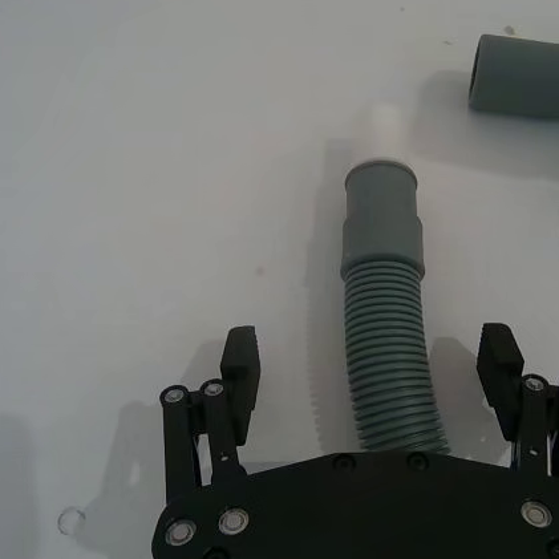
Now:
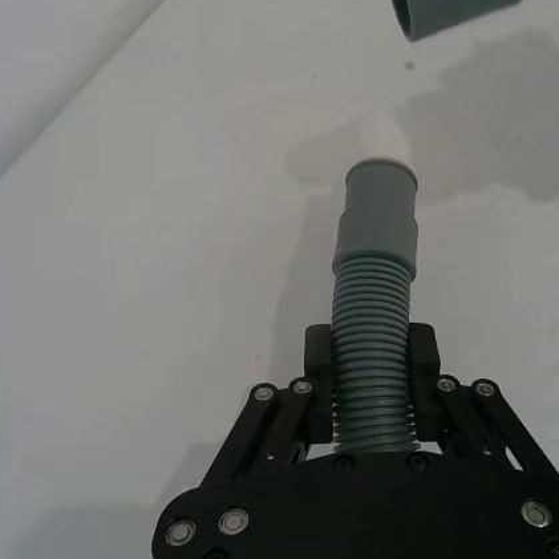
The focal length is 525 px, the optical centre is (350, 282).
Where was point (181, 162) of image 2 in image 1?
[252, 47]
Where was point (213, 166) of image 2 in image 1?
[286, 62]
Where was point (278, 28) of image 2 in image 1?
out of view
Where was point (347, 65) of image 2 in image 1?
[451, 9]
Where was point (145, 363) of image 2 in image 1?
[159, 241]
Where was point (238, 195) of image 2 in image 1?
[307, 99]
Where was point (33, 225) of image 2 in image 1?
[67, 60]
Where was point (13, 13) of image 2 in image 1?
out of view
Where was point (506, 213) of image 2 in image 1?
out of view
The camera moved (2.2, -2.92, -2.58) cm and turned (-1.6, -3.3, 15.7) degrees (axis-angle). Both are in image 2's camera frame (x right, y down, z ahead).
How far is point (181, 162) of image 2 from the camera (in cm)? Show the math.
In image 1: (252, 47)
Lens distortion: small
With the camera's turn undone = (252, 47) rotated by (1.6, 3.3, -15.7) degrees = (220, 64)
Shift in y = 64 - 162 = -98 px
Pixels from centre = 64 - 282 = -218 px
Depth = (focal length * move down - pixels from centre * move ahead) / shift = (525 * (-2.92) - (-218) * (-2.58)) / (-98) = (-1533 - 562.44) / (-98) = -2095.44 / (-98) = 21.4 cm
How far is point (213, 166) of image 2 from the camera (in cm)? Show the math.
In image 1: (286, 62)
Lens distortion: small
With the camera's turn undone = (286, 62) rotated by (1.6, 3.3, -15.7) degrees = (256, 68)
Shift in y = 68 - 166 = -98 px
Pixels from centre = 68 - 282 = -214 px
Depth = (focal length * move down - pixels from centre * move ahead) / shift = (525 * (-2.92) - (-214) * (-2.58)) / (-98) = (-1533 - 552.12) / (-98) = -2085.12 / (-98) = 21.3 cm
